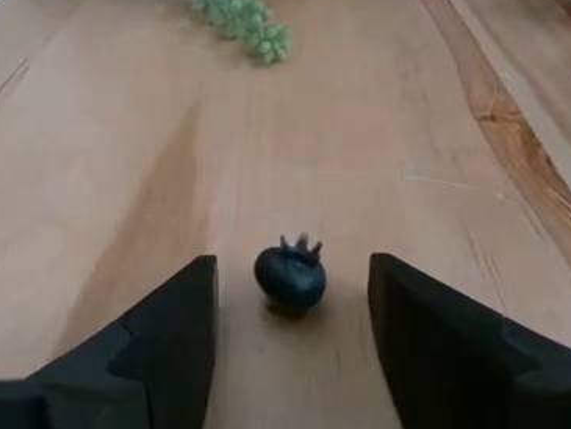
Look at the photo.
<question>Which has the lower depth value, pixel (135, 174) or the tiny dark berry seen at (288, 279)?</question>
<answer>The tiny dark berry seen at (288, 279), I think.</answer>
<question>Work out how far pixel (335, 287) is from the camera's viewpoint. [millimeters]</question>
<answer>Roughly 115 mm.</answer>
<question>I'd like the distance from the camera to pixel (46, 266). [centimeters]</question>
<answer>Estimated at 12 cm.</answer>
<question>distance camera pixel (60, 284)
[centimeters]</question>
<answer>Estimated at 12 cm.</answer>
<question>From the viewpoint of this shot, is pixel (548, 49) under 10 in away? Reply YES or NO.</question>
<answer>YES.</answer>
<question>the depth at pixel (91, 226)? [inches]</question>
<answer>5 in or so.</answer>
